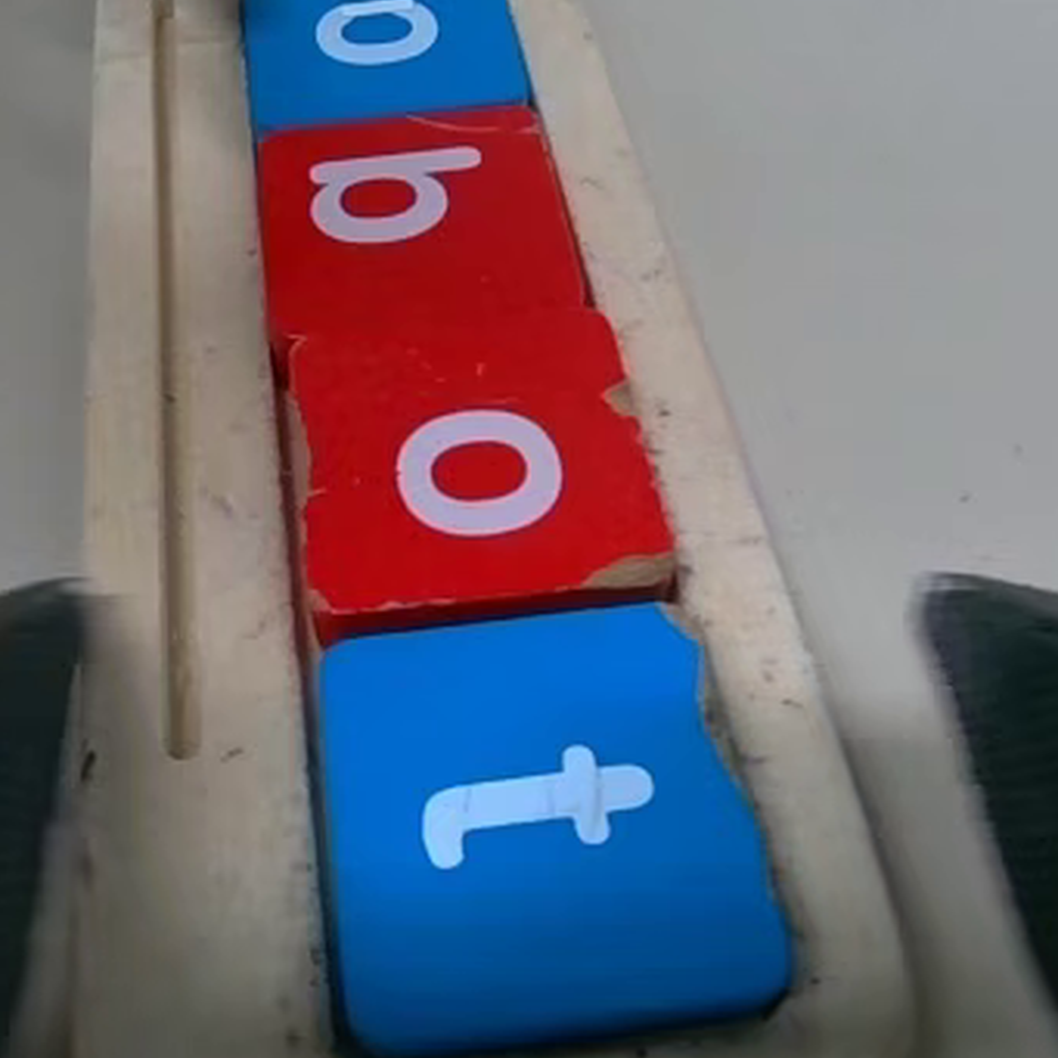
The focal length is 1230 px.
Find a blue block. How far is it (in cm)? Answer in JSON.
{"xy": [587, 901], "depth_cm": 8.4}
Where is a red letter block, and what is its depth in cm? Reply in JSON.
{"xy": [479, 482], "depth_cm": 10.4}
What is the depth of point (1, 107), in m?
0.15
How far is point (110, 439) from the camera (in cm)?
11.8
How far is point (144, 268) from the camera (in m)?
0.13
